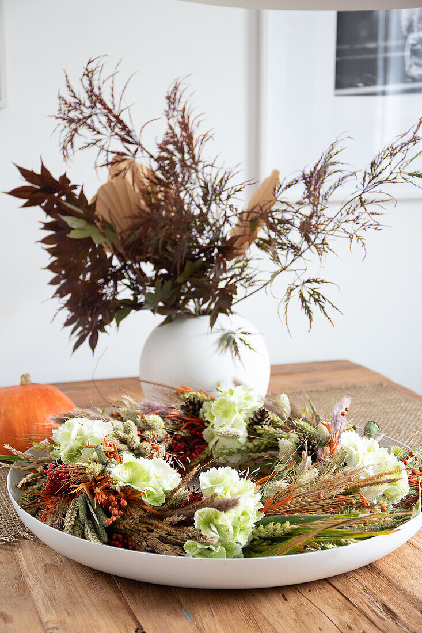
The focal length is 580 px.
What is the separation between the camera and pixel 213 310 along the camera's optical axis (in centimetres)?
92

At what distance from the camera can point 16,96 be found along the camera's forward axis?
59.8 inches

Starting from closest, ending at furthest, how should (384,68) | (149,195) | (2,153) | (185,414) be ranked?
1. (185,414)
2. (149,195)
3. (2,153)
4. (384,68)

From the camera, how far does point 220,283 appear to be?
1.04 m

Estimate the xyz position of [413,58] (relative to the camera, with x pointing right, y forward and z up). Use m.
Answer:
(0.64, 1.83, 0.82)

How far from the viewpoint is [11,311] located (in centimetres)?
163

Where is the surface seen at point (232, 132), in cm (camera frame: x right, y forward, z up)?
(6, 172, 55)

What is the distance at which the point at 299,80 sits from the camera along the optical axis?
1.74m

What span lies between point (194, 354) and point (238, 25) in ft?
3.78

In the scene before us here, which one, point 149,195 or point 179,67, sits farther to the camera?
point 179,67

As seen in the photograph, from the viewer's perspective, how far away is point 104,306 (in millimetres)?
933

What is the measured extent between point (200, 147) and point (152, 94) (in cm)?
81

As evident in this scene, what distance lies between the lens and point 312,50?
1.73m

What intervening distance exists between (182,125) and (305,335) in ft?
3.71

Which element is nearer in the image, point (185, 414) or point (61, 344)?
point (185, 414)

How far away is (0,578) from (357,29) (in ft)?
5.80

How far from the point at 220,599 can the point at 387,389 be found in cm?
85

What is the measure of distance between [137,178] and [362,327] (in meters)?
1.24

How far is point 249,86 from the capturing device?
171cm

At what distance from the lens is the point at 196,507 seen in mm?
543

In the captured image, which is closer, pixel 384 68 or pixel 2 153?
pixel 2 153

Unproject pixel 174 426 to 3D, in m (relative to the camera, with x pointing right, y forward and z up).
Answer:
(-0.05, 0.79, -0.15)

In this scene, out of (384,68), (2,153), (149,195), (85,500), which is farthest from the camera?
(384,68)
